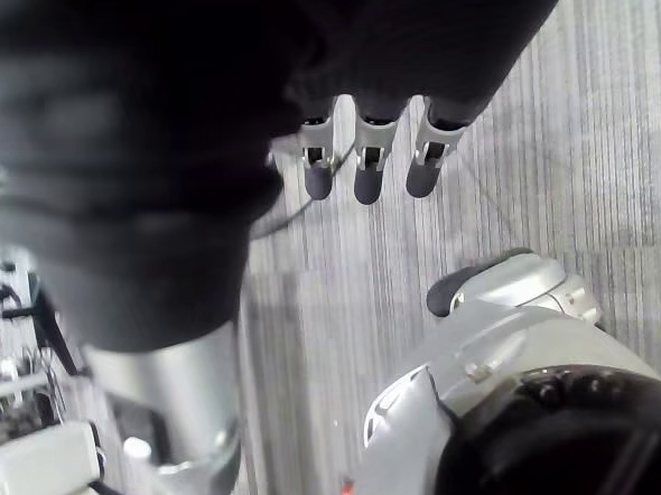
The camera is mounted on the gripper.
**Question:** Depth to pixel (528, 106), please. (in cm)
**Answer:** Somewhere near 57.2 centimeters.

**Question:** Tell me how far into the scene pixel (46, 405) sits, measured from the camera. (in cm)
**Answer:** Looks like 167.1 centimeters.

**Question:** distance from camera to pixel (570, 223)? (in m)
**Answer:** Depth: 0.544 meters.

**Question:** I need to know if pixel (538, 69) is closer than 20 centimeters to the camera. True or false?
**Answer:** false

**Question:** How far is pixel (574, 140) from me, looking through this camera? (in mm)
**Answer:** Depth: 543 millimeters.

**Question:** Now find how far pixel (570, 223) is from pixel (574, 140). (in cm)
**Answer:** Estimated: 12.9 centimeters.

